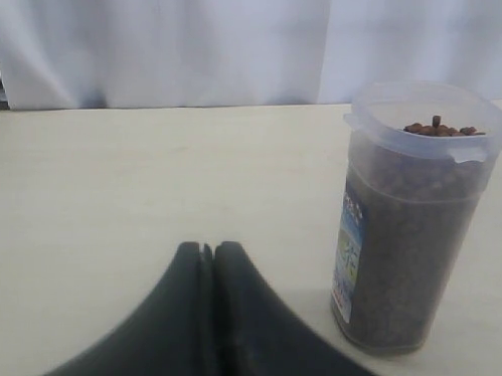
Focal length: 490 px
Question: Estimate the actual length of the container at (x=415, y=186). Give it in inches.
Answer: 6.9

